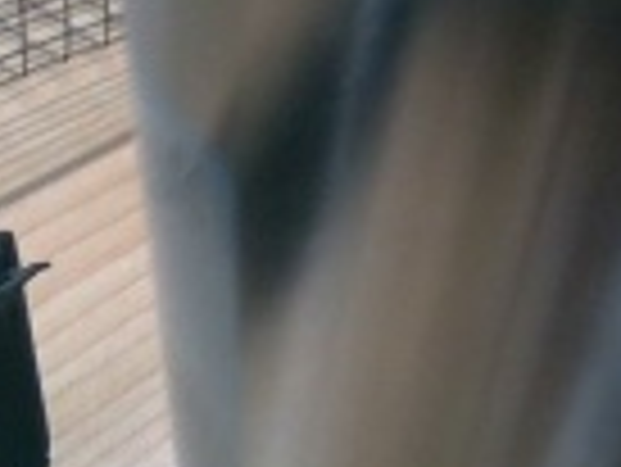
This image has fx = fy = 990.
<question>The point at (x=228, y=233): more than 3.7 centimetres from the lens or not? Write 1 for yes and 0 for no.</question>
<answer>1</answer>
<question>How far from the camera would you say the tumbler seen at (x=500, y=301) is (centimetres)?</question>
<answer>It's about 7.5 centimetres away.</answer>
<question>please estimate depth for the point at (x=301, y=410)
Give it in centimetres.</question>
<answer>The camera is 9.5 centimetres from the point at (x=301, y=410).</answer>
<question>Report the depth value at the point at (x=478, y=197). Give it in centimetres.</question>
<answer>Approximately 6.9 centimetres.</answer>
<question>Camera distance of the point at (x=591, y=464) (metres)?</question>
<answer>Looks like 0.085 metres.</answer>
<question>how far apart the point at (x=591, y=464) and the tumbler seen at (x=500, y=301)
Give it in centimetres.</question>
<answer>Roughly 2.1 centimetres.</answer>
